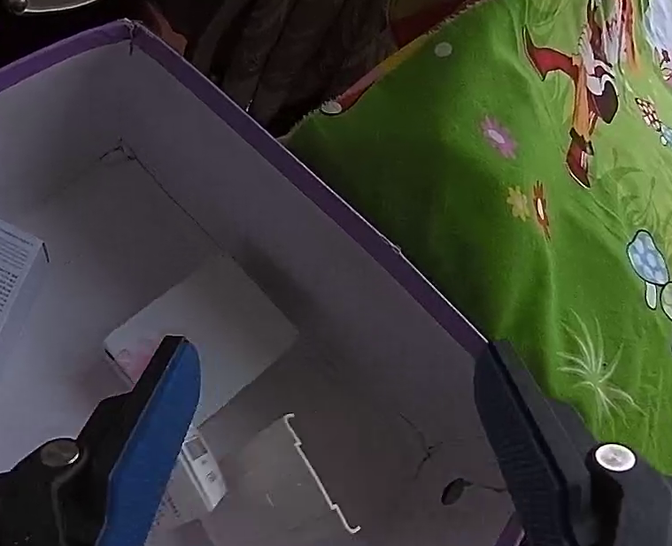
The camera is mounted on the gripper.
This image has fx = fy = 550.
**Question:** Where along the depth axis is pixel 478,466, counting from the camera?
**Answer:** 281 millimetres

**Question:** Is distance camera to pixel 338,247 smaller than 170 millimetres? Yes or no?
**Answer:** no

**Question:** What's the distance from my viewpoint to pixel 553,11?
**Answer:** 325 millimetres

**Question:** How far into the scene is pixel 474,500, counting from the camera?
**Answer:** 266 millimetres

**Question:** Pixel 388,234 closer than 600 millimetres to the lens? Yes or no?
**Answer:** yes

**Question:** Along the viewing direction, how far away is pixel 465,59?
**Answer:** 265 millimetres

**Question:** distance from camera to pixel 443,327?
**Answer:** 255 millimetres

